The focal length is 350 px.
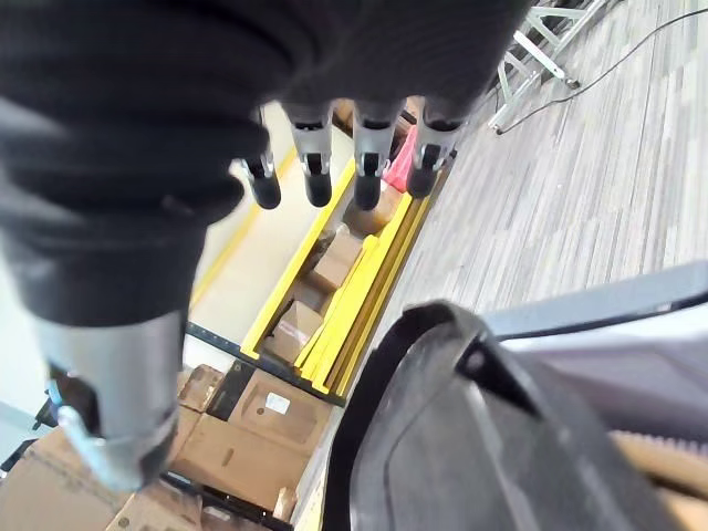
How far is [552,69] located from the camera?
1516 mm

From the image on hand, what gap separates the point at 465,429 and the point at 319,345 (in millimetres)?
1535

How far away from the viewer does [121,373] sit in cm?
8.8

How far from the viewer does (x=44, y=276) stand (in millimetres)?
66

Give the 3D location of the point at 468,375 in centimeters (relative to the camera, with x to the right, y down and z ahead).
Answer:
(5.2, 3.7, 13.9)

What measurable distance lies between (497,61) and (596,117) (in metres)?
1.402

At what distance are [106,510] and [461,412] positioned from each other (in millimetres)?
1266

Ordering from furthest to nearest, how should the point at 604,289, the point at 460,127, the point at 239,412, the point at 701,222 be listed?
the point at 239,412, the point at 701,222, the point at 604,289, the point at 460,127

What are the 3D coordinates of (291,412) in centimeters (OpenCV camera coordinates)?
(-21.2, 59.9, 160.7)

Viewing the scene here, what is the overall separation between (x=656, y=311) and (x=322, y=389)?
152.2 centimetres

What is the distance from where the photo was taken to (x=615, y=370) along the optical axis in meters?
0.175

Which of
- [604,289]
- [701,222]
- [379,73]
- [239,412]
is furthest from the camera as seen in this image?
[239,412]

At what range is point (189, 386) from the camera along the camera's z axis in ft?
4.869

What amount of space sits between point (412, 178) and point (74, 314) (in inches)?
6.19

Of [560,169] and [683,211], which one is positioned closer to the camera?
[683,211]

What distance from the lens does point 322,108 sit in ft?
0.392

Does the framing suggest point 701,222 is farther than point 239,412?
No

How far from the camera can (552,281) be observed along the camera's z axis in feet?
3.046

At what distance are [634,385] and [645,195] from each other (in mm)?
885

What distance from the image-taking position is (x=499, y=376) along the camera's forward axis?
125 mm

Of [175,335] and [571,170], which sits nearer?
[175,335]

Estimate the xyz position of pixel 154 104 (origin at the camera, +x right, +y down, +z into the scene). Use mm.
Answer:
(-24, -23, 46)

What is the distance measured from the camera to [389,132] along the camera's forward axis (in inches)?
6.25
